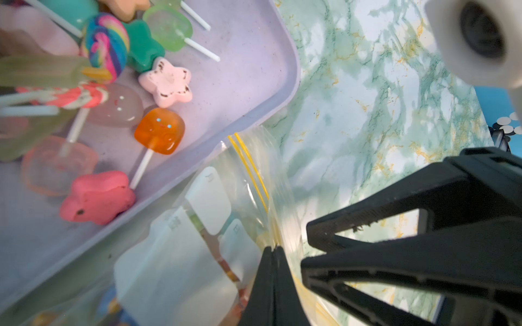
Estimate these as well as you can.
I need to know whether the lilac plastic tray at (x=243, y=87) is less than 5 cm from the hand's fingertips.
Nope
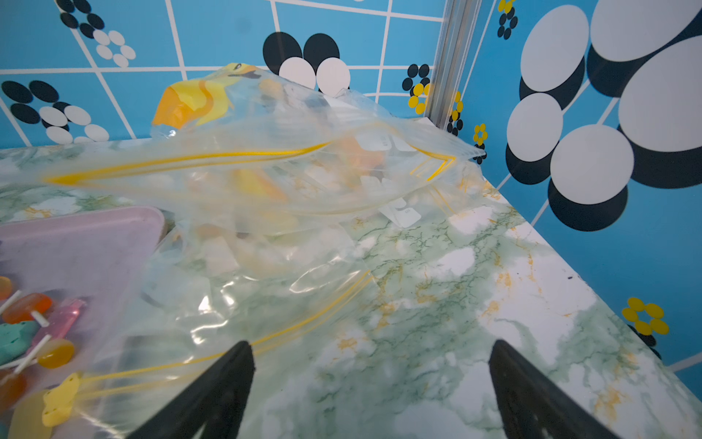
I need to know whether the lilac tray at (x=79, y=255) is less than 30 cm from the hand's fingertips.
Yep
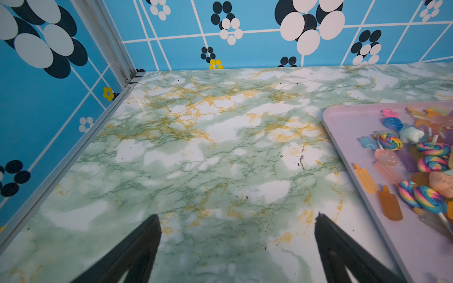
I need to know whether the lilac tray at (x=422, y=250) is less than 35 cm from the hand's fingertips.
Yep
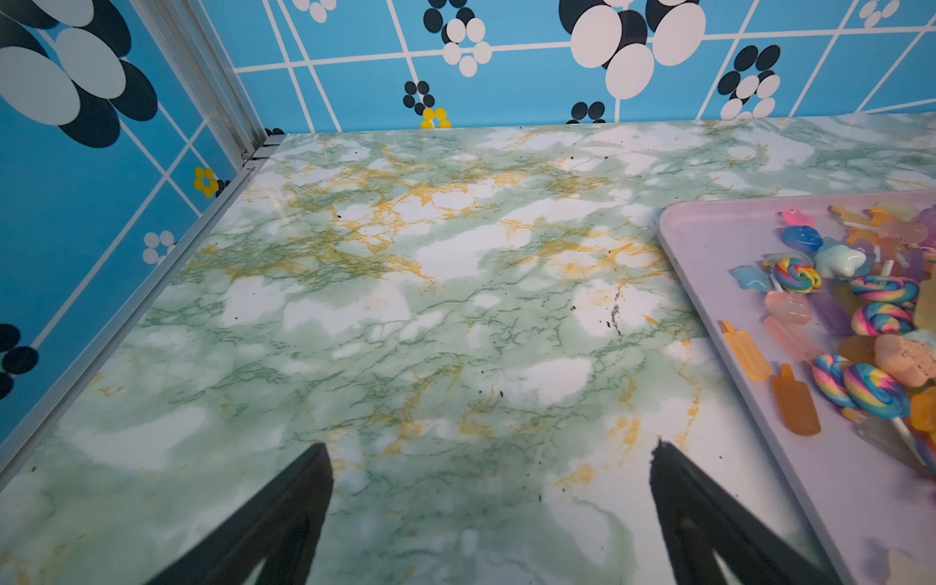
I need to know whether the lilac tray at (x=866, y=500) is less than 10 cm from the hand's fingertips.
Nope
